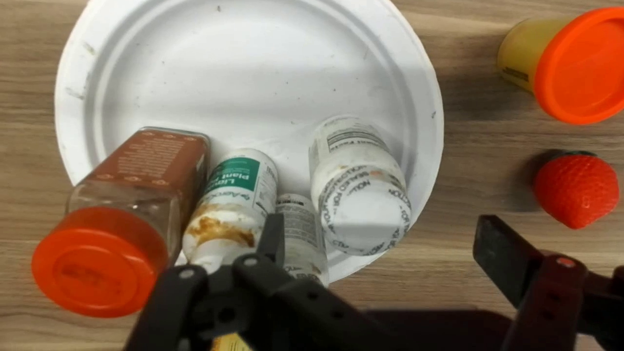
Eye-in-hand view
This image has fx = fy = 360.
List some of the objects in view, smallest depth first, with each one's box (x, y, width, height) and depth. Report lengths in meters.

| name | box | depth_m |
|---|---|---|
| spice jar | [32, 127, 177, 190] | 0.131 |
| white plastic bottle | [309, 116, 102, 139] | 0.149 |
| white plastic bottle | [182, 149, 95, 124] | 0.160 |
| yellow container | [497, 7, 127, 117] | 0.162 |
| white plastic bottle | [276, 194, 53, 93] | 0.190 |
| white plate | [55, 0, 388, 222] | 0.205 |
| red strawberry | [533, 152, 86, 77] | 0.209 |

